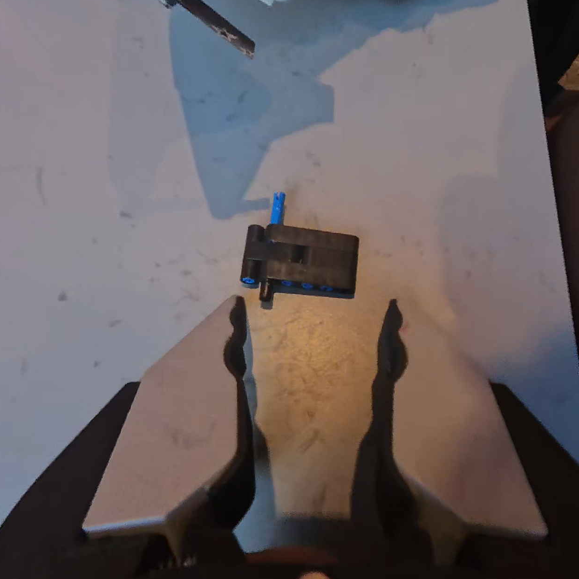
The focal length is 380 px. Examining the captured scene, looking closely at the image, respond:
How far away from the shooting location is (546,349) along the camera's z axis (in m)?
0.144

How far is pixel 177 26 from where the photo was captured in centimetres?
21.2

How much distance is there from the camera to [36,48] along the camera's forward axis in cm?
20.9

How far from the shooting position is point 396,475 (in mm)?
65

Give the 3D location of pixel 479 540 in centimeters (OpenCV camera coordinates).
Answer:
(3.1, 4.1, 5.3)

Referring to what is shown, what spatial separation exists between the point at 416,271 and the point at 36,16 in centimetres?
22.5

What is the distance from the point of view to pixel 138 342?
0.153m

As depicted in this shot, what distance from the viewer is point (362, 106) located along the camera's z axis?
0.625ft

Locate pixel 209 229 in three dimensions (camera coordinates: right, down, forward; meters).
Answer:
(-0.033, -0.024, 0.170)

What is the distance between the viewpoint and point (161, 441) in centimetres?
7.5

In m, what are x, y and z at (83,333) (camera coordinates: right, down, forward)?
(-0.081, 0.020, 0.155)

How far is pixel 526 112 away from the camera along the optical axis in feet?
0.612

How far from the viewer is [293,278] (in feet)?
0.477
